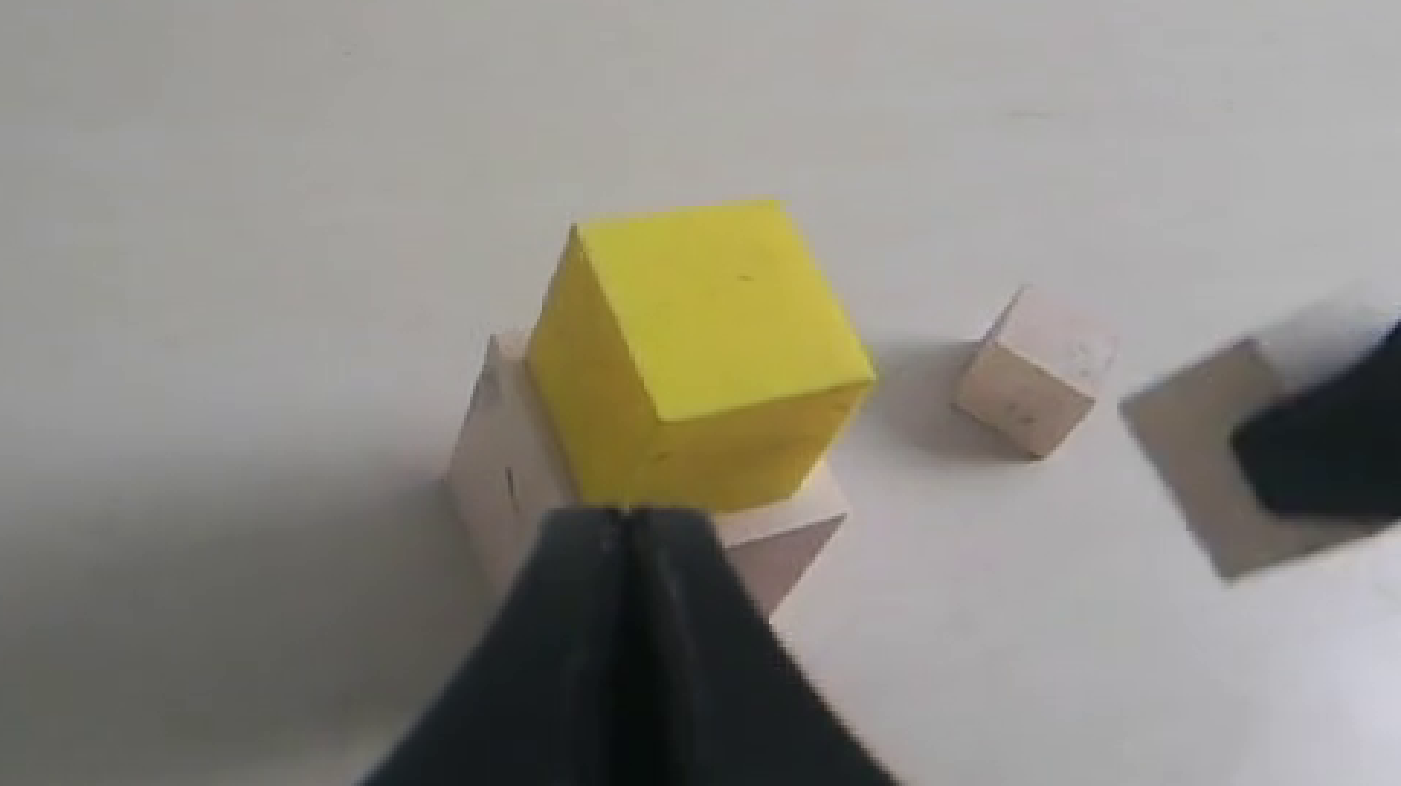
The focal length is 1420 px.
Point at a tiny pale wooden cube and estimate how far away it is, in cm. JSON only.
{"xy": [1031, 384], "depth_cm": 51.1}
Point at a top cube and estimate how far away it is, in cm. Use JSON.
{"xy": [697, 358], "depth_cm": 33.8}
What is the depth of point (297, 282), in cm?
49.4
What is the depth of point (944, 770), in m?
0.438
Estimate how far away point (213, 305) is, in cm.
47.9
